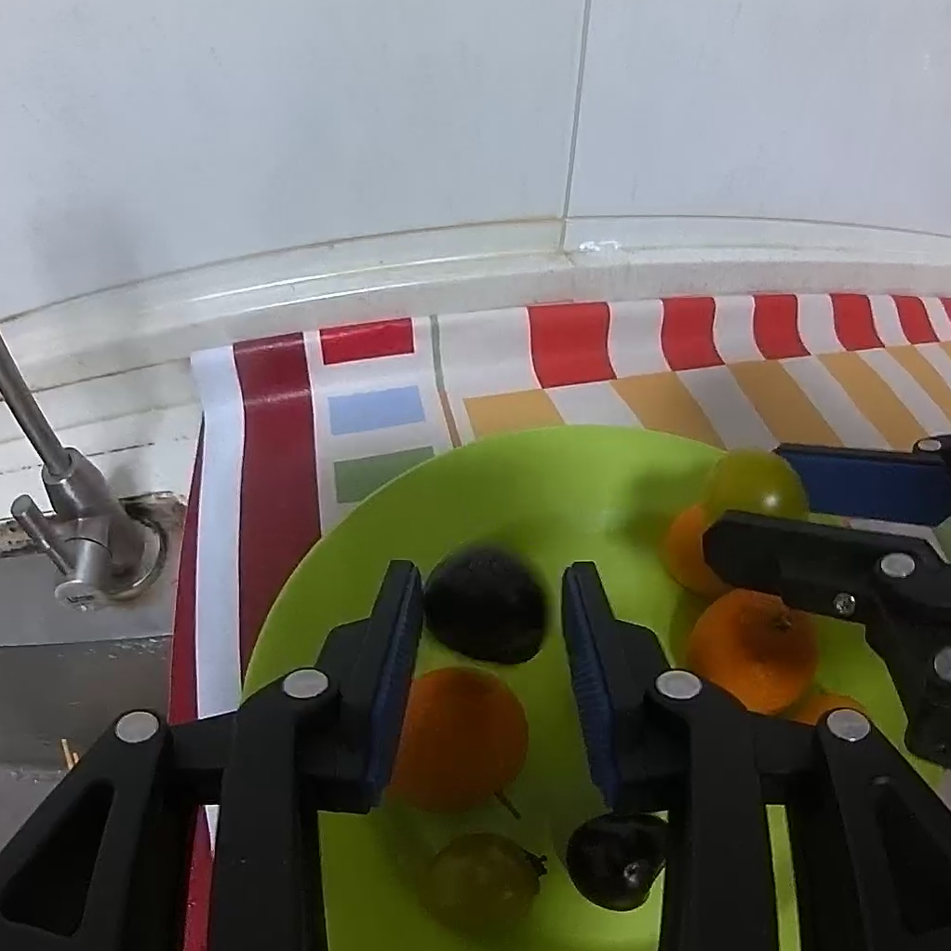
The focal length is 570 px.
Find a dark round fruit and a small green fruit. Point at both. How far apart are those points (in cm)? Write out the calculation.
Dark round fruit: pixel (485, 621), depth: about 11.6 cm
Small green fruit: pixel (480, 876), depth: about 10.2 cm
Offset in the image plane: about 6.2 cm
Depth offset = 11.6 - 10.2 = 1.4 cm
Total distance = sqrt(offset in the image plane^2 + depth offset^2) = sqrt(6.2^2 + 1.4^2) = 6.4 cm
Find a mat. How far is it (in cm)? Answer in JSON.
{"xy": [684, 358], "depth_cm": 28.3}
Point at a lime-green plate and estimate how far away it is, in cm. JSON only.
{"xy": [591, 472], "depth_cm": 20.6}
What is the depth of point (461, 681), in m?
0.13
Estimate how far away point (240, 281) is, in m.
0.23
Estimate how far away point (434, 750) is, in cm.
11.5
